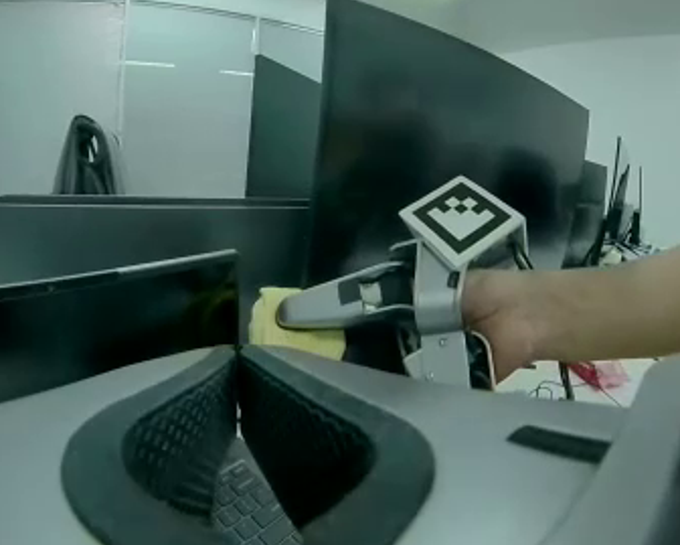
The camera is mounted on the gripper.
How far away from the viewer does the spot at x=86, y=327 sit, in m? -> About 0.17 m.
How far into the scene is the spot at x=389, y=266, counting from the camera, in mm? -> About 229 mm.
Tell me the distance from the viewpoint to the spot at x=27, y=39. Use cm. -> About 102 cm.
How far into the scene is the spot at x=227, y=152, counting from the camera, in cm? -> About 243 cm.
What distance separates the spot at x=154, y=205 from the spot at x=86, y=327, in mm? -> About 178 mm.
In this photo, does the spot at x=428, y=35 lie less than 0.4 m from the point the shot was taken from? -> Yes.
